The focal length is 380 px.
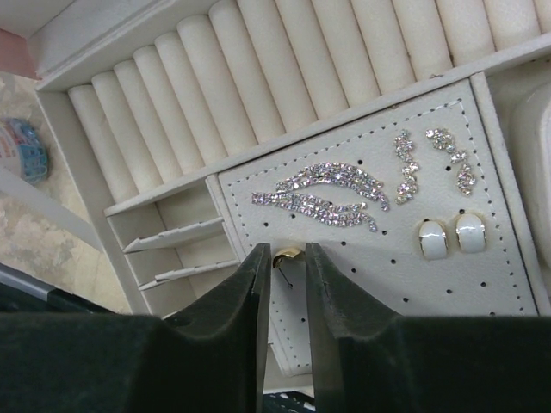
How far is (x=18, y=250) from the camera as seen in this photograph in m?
0.34

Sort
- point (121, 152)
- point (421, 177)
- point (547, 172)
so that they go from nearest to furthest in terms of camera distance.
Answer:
point (547, 172) < point (421, 177) < point (121, 152)

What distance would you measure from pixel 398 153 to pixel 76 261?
0.931 ft

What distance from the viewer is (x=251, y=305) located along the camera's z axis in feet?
0.29

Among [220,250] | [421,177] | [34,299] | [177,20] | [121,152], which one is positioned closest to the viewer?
[421,177]

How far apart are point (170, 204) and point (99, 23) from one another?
9.4 cm

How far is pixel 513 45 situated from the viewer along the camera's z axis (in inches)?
4.59

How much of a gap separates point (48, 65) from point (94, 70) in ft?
0.07

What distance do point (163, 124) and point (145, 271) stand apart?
0.07 m

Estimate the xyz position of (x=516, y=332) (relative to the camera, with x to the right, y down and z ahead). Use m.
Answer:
(0.022, 0.011, 0.032)

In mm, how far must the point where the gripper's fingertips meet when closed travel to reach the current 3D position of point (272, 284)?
20

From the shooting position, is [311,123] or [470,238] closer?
[470,238]

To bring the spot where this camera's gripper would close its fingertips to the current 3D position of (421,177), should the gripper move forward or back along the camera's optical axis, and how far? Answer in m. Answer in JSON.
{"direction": "back", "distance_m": 0.018}

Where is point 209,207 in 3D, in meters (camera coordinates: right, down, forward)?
(-0.036, 0.001, 0.208)

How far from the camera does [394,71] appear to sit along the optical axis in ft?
0.44

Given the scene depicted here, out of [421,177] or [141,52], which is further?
[141,52]

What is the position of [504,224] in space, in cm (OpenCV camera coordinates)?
(7.8, 0.6, 12.4)

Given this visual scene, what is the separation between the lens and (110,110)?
18.0cm

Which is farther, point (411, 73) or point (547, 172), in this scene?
point (411, 73)

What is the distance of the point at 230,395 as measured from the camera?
0.201 feet

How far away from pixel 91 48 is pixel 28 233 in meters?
0.23

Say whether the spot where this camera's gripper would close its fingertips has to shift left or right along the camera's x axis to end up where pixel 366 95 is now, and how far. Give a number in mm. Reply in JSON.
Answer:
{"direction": "right", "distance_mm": 29}

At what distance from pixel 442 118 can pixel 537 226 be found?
4.7 cm

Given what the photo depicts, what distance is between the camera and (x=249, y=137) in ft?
0.52

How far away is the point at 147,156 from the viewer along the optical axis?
0.593 feet

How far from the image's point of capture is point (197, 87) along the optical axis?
16.3cm

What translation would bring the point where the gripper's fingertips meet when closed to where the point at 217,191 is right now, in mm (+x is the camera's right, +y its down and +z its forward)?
(-30, -24, 11)
